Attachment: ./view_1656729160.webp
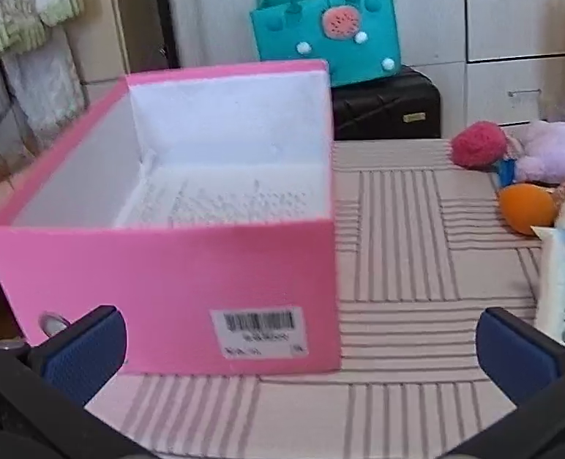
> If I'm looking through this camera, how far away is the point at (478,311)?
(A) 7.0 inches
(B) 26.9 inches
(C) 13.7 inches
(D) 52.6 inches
C
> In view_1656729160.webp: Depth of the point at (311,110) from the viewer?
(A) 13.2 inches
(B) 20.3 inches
B
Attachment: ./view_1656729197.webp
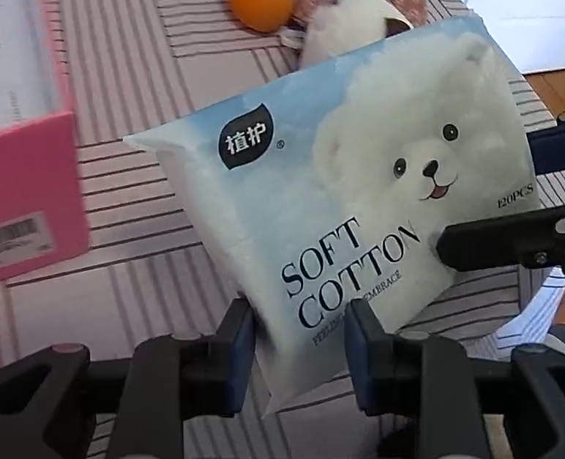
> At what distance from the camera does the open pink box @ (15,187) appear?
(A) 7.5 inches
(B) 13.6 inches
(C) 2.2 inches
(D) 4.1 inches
A
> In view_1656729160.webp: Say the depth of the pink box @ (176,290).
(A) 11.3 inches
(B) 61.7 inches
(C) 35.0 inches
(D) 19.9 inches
A
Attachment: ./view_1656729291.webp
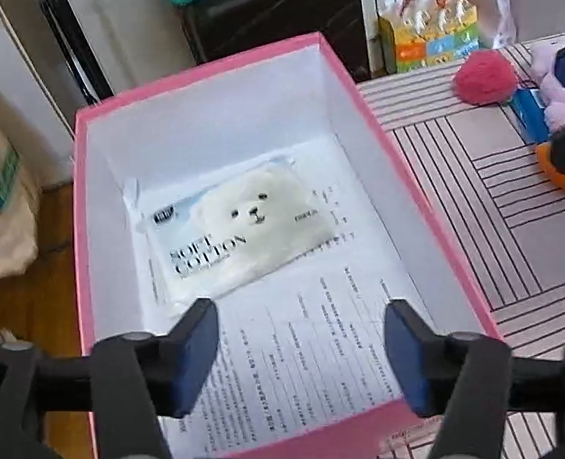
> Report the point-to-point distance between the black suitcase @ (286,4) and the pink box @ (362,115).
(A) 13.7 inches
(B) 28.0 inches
B
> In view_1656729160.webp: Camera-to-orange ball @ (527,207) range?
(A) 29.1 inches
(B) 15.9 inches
B
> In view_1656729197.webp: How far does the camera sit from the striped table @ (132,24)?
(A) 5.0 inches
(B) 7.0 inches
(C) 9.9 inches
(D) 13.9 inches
D
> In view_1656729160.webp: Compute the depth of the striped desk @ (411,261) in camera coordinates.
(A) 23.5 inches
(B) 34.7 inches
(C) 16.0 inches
C
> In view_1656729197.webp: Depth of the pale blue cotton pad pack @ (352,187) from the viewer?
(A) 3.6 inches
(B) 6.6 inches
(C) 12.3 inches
B
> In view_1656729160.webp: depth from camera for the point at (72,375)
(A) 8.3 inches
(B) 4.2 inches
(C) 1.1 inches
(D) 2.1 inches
B
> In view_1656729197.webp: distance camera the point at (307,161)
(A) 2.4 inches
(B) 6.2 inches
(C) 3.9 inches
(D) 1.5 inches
B
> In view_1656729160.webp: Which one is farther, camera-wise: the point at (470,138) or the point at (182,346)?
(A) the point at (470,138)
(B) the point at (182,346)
A
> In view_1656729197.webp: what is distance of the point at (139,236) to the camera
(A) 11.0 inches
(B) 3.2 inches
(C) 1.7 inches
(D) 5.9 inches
A
